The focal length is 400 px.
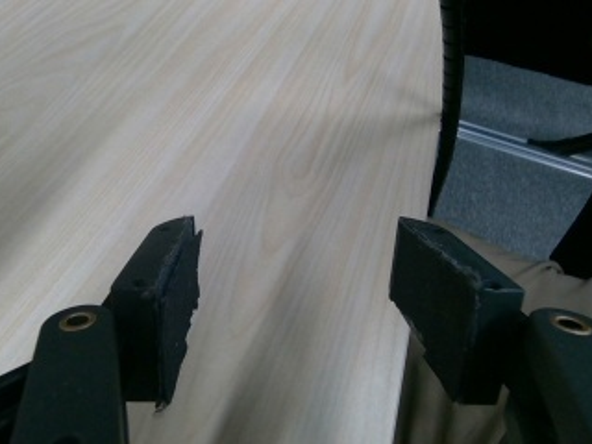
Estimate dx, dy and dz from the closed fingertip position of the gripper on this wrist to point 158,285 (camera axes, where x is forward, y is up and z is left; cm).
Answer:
(-4.3, -0.4, 2.5)

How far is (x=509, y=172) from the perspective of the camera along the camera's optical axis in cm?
119.4

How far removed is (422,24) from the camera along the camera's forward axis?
0.34 meters

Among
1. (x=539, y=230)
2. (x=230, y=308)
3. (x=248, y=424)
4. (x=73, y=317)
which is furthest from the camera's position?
(x=539, y=230)

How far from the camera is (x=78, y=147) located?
20.9 centimetres

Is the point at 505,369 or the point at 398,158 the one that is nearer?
the point at 505,369

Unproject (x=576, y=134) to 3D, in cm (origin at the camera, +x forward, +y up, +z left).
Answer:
(134.8, 27.9, -88.5)

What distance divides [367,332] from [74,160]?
170 millimetres

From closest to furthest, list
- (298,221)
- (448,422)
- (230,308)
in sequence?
1. (230,308)
2. (298,221)
3. (448,422)

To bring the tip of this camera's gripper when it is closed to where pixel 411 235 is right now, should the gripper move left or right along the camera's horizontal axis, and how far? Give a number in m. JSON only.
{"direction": "right", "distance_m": 0.027}

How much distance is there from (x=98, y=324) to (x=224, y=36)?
278 millimetres

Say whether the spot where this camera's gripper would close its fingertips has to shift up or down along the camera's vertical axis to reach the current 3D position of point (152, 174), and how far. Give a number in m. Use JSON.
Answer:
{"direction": "up", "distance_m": 0.032}

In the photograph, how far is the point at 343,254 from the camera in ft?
0.64

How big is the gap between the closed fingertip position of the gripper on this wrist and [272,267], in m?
0.07

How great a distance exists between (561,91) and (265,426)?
1.72m

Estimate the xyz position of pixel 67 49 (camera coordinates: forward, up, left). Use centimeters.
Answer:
(25.9, 11.8, 15.5)

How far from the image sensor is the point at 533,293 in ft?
0.90

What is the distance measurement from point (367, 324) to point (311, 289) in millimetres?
28

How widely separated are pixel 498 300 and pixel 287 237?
12.8 cm

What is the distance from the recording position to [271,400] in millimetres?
150

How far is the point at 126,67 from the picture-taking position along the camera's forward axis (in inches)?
10.08

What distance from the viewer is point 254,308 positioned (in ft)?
0.56

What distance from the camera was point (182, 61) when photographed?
0.27 metres

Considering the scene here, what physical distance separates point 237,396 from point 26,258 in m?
0.11

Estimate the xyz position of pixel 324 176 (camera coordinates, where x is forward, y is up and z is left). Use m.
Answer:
(0.223, 0.025, -0.015)

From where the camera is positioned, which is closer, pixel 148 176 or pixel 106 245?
pixel 106 245

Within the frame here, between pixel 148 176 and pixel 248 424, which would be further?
pixel 148 176
